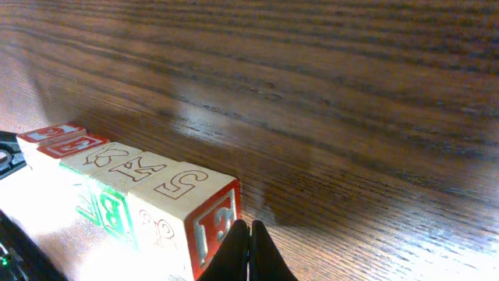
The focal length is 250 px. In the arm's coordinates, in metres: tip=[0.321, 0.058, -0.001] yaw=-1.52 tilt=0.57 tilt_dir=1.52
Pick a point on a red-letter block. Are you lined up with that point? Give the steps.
Red-letter block: at (184, 207)
Where the gripper would land: (259, 219)
Offset right in the picture ≈ -0.015 m
Offset up in the picture ≈ 0.015 m
Picture right, in the arm's axes = (cos(yaw), sin(yaw)) = (cos(-1.52), sin(-1.52)) = (0.051, -0.999)
Picture up, in the arm's axes = (-sin(yaw), cos(yaw)) = (0.999, 0.051)
Move = offset right · picture right + offset up · picture up = -0.015 · (0.051, -0.999) + 0.015 · (0.999, 0.051) = (0.014, 0.016) m
Goal = tip + move = (0.321, 0.058) + (0.014, 0.016) = (0.335, 0.074) m
Distance to move = √(0.014² + 0.016²) = 0.021 m
Lined up (within 0.02 m)? 0.021 ≥ 0.02, so no
